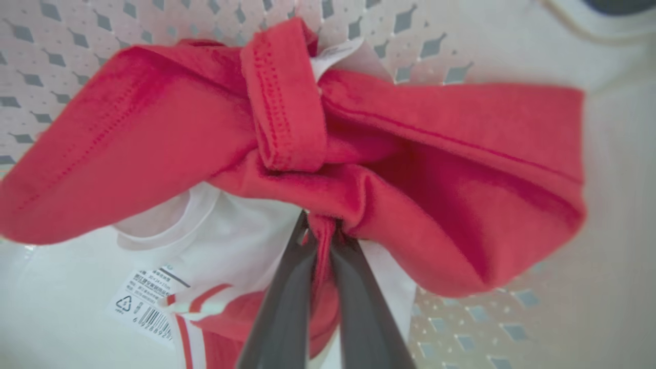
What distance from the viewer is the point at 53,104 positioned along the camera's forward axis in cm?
10.2

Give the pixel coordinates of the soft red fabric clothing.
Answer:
(399, 169)

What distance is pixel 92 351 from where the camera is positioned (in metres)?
0.136

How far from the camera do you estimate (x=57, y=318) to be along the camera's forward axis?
0.133 m
